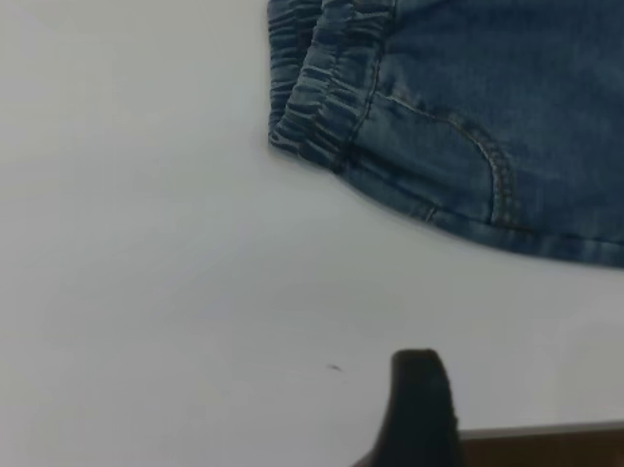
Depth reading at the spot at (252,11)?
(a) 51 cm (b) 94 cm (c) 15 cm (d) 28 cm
a
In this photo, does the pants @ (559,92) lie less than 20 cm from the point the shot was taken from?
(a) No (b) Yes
a
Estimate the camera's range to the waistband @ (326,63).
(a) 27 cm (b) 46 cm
b
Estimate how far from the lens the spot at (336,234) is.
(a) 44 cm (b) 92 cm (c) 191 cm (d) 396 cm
a
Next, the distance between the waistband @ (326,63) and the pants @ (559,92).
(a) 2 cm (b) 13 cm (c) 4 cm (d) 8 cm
b
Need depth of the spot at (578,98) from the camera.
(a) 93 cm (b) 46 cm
b
